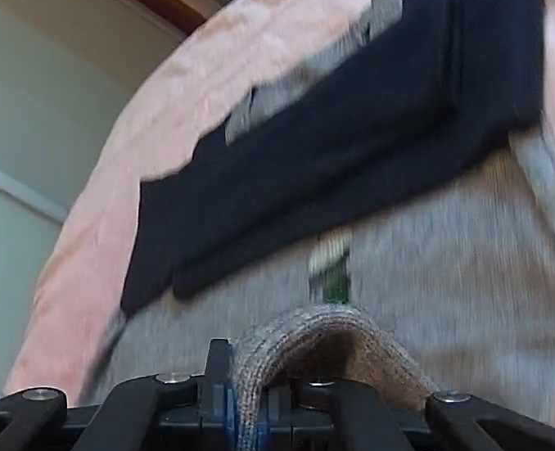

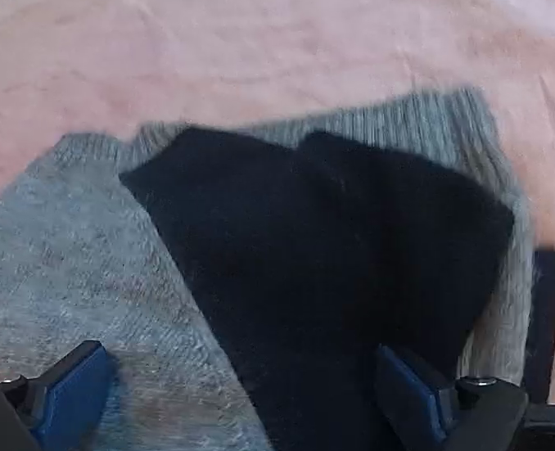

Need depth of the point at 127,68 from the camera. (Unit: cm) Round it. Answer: 36
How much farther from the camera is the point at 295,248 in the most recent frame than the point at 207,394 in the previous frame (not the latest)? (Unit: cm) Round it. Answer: 4
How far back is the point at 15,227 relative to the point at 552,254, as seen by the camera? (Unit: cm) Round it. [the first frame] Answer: 93
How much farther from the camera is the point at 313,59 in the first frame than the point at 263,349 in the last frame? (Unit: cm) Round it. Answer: 35
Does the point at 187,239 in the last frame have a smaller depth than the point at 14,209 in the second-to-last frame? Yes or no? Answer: yes
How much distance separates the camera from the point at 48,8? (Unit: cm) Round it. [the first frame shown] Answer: 145
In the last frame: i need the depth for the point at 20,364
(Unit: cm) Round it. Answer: 15
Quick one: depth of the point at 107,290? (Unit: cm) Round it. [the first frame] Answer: 61
